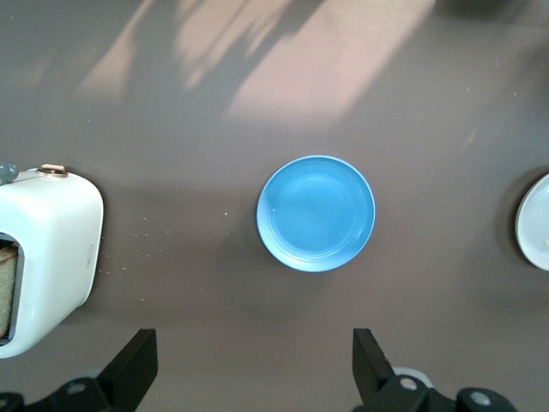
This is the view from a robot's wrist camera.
**If the image were mistakenly rotated 180 degrees, which side of centre would the toaster land on, right or left?**
Right

**After flipping this image so top swaps with bottom, is the toaster on the left or right?**
Left

